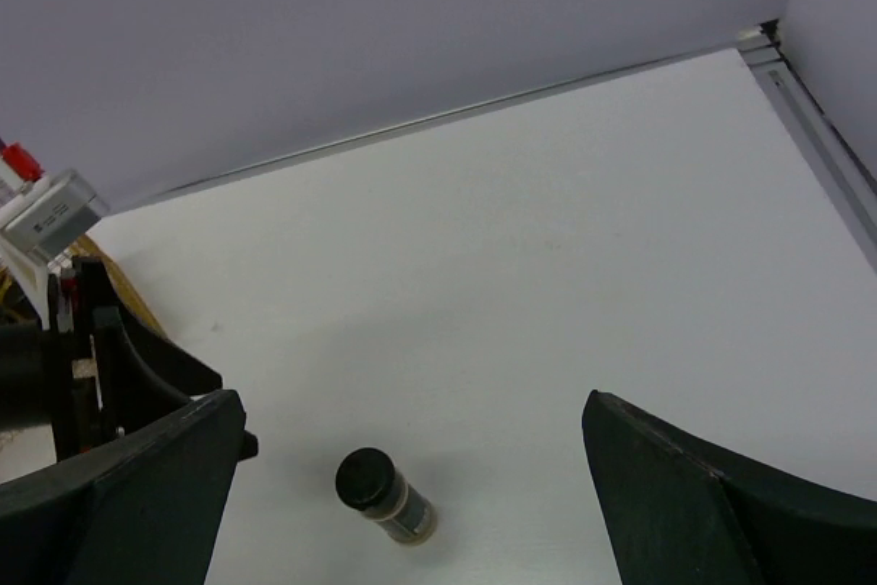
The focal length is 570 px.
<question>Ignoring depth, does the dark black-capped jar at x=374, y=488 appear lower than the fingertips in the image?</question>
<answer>yes</answer>
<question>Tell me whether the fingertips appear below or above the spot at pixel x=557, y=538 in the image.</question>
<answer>above</answer>
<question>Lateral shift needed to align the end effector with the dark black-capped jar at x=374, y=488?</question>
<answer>2.2 cm left</answer>
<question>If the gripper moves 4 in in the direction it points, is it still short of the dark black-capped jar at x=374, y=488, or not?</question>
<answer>no</answer>
